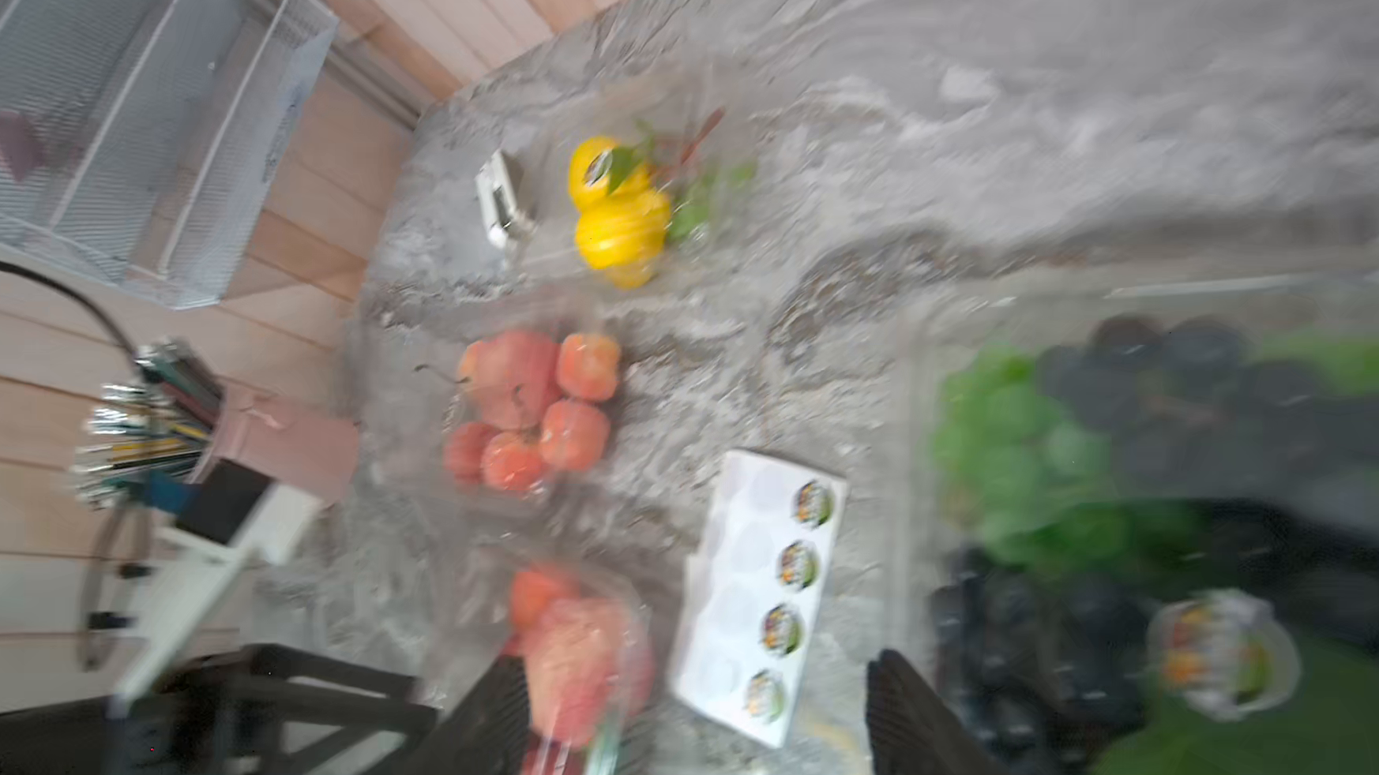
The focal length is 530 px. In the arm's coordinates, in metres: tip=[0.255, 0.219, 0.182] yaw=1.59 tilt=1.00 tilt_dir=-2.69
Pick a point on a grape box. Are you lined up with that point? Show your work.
Grape box: at (1164, 439)
Where the gripper would land if lowered straight down: (925, 653)
Offset right in the picture ≈ 0.088 m
Offset up in the picture ≈ 0.053 m
Picture right, in the arm's axes = (cos(yaw), sin(yaw)) = (cos(1.59), sin(1.59)) = (-0.019, 1.000)
Picture up, in the arm's axes = (-sin(yaw), cos(yaw)) = (-1.000, -0.019)
Move = offset right × picture right + offset up × picture up = 0.088 × (-0.019, 1.000) + 0.053 × (-1.000, -0.019) = (-0.055, 0.087) m
Target = tip + move = (0.255, 0.219) + (-0.055, 0.087) = (0.200, 0.306) m
Length of the move = √((-0.055)² + 0.087²) = 0.103 m
Lined up (within 0.02 m)? 0.103 ≥ 0.02, so no
